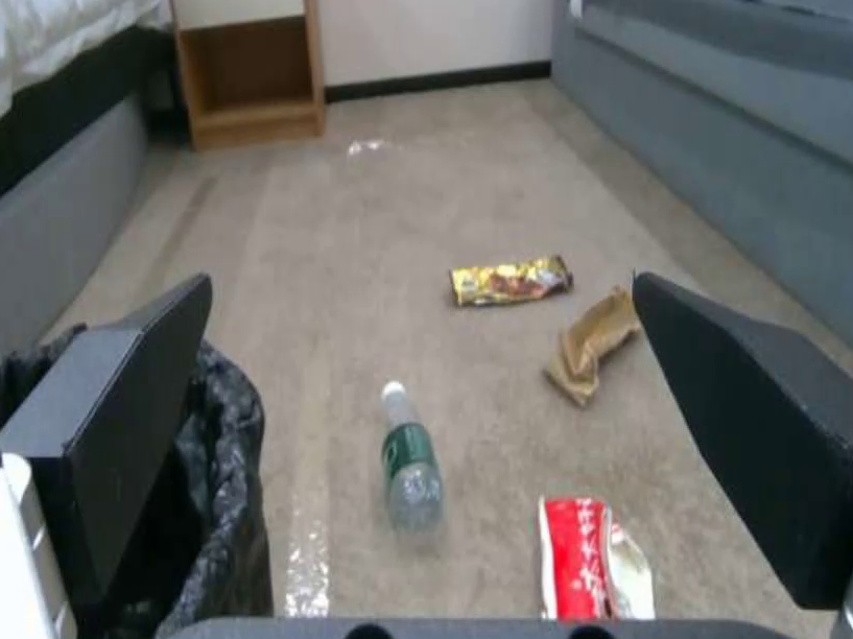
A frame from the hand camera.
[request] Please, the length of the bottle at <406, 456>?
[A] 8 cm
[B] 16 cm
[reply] [B]
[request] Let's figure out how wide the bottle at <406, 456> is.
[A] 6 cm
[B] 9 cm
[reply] [A]
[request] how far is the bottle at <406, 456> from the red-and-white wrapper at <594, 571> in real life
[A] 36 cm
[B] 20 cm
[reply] [B]
